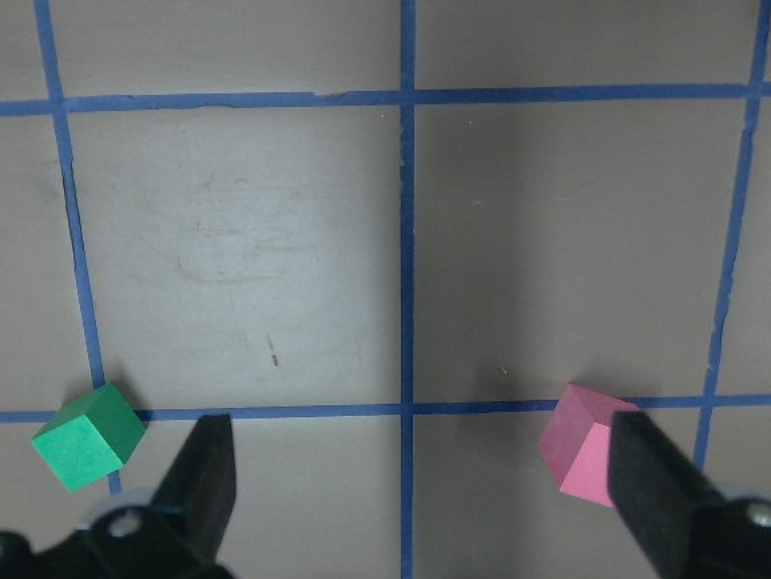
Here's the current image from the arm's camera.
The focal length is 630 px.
Q: To help a person at the camera spot the pink cube @ (576, 435), should I tell them it's right or left of the green cube @ (92, 435)?
A: right
Q: If you tore the picture into two strips with a vertical tear separating the green cube @ (92, 435) from the pink cube @ (576, 435), which strip would the pink cube @ (576, 435) be on, the right or left strip?
A: right
